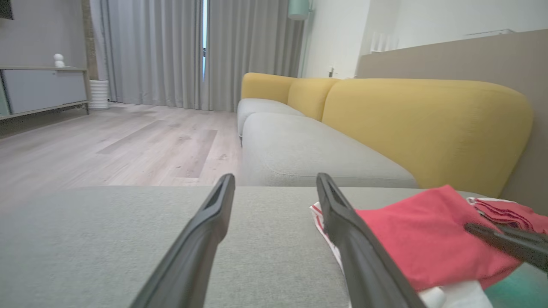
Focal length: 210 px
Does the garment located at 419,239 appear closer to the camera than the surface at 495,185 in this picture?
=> Yes.
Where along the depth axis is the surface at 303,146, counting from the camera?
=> 2.6 feet.
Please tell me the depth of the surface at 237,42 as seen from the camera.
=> 10.6 feet.
